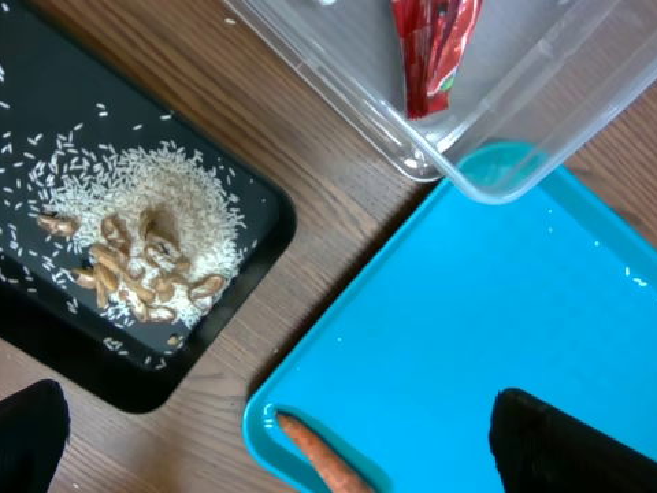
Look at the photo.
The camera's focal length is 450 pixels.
The teal tray at 515,295 is out of line with the gripper, and to fix that it must be moved in the image to the left.
The carrot is the target; the vertical direction the teal tray at 515,295 needs to travel in the image is down.
The side of the image the teal tray at 515,295 must move toward to reach the carrot is the left.
